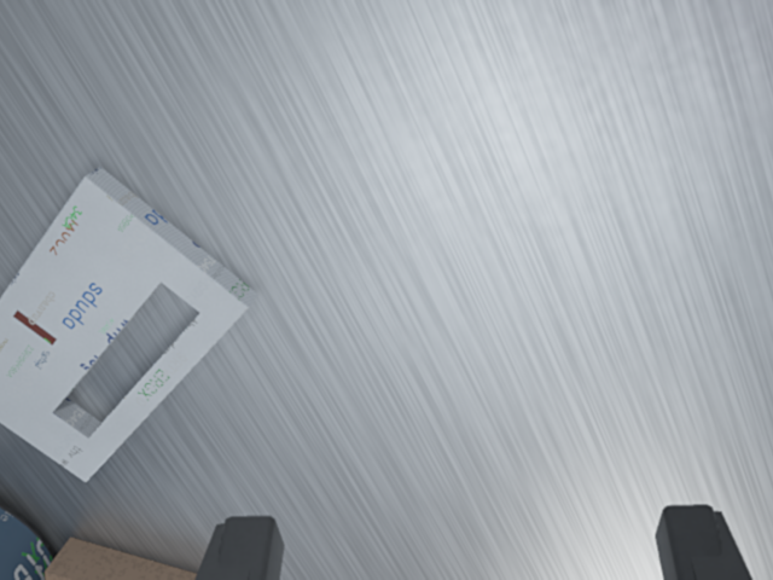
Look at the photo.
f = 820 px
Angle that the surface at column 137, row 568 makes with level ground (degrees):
90
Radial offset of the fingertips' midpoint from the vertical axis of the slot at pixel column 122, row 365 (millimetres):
143
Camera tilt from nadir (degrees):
32
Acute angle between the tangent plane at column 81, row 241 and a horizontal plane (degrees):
0
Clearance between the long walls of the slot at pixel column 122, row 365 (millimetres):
15
